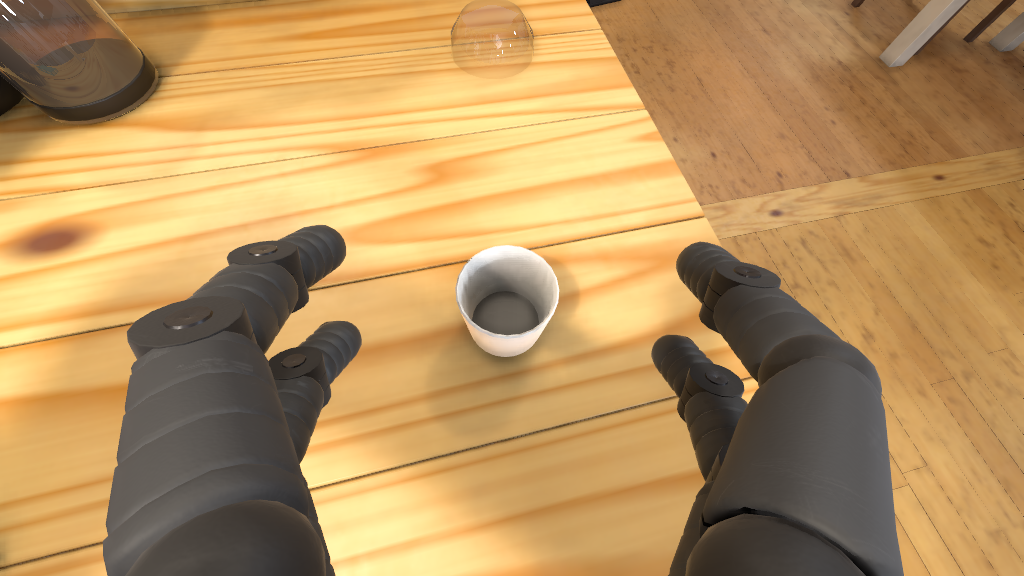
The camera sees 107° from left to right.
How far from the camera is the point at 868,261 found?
55.37 inches

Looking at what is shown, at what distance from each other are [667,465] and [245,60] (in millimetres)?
515

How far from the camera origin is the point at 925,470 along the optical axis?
3.594 feet

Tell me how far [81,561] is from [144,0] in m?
0.514

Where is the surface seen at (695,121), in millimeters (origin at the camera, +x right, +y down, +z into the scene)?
(811, -736, 1692)

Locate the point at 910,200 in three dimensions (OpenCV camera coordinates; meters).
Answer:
(1.602, -0.352, 1.538)

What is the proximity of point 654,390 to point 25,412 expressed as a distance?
392mm

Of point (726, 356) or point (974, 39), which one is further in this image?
point (974, 39)

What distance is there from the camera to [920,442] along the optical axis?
1129 mm

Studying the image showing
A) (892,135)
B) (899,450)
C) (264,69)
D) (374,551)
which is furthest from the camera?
(892,135)

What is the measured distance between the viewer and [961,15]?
215.1 centimetres

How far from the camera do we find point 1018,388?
1.213 metres

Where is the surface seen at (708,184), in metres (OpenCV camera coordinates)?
(0.788, -0.415, 1.535)

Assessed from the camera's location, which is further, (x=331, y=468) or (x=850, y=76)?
(x=850, y=76)

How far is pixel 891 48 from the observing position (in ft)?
6.190

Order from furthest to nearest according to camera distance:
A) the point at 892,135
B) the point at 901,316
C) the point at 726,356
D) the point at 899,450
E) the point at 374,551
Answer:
the point at 892,135 → the point at 901,316 → the point at 899,450 → the point at 726,356 → the point at 374,551

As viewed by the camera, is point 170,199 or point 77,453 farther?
point 170,199

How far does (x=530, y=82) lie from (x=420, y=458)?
0.353 meters

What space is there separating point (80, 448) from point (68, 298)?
110mm

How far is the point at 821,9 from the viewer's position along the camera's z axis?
6.968 feet

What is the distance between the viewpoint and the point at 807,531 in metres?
0.042

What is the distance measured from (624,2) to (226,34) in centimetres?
230.5

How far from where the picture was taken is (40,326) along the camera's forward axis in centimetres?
25.7
